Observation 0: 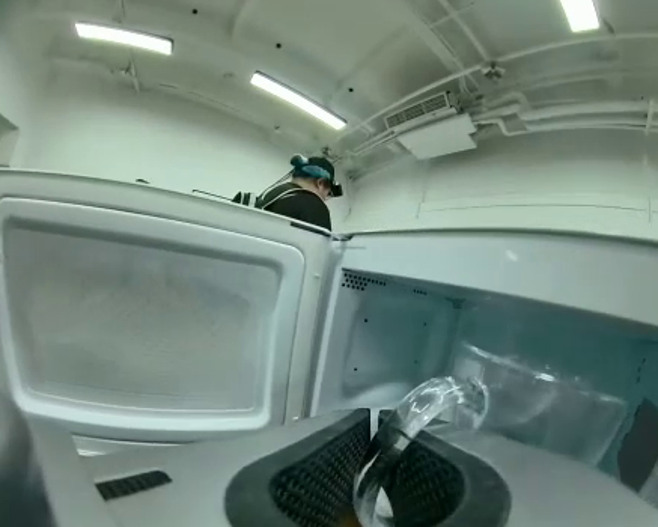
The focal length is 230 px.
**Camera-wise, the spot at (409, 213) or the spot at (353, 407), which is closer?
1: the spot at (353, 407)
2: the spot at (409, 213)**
1

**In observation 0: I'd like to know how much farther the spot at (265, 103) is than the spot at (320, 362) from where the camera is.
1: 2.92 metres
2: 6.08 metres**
1

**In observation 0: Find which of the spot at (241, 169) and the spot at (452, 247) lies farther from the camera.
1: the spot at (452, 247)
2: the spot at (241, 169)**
2

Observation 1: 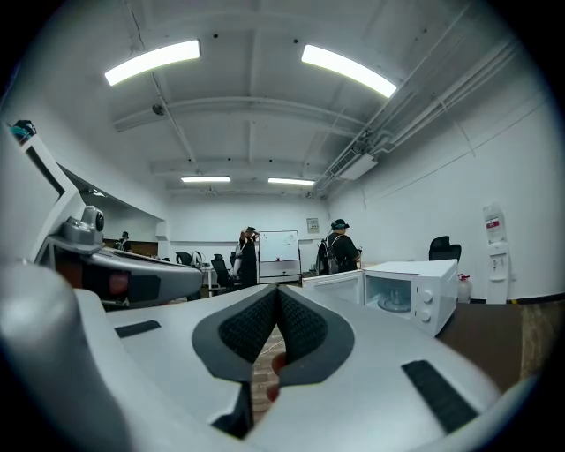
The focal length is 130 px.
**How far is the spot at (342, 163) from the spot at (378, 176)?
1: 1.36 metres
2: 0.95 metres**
2

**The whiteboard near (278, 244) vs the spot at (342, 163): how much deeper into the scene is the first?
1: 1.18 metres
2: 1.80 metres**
1

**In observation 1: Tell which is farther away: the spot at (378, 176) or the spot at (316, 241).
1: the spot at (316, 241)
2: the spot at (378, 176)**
1

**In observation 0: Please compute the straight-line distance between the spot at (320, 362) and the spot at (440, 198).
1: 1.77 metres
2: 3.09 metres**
2

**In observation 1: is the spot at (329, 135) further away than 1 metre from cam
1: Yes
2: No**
1

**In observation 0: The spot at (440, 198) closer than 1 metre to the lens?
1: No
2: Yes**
1

